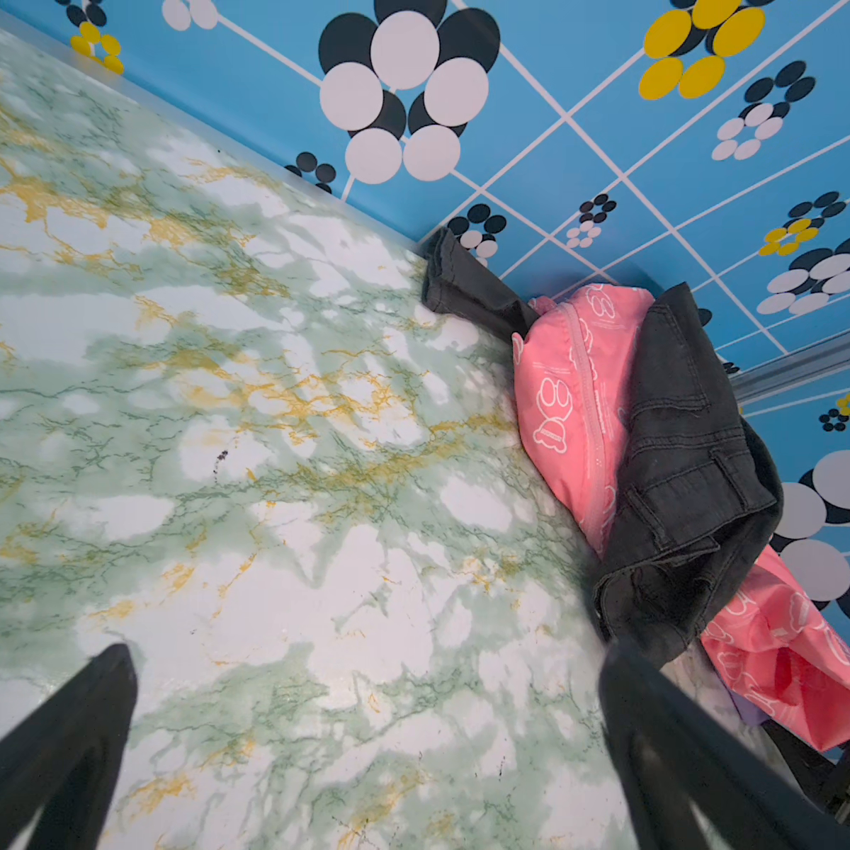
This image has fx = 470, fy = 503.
Q1. To shove the salmon-pink garment seen at x=786, y=662 toward the middle of the image, which side of it do you press on, left or right?
(A) left
(B) right
A1. (B) right

Q2. Which half of the frame is the better place to drop a tool that must not touch the dark grey-black garment seen at x=701, y=497, right or left?
(A) right
(B) left
A2. (B) left

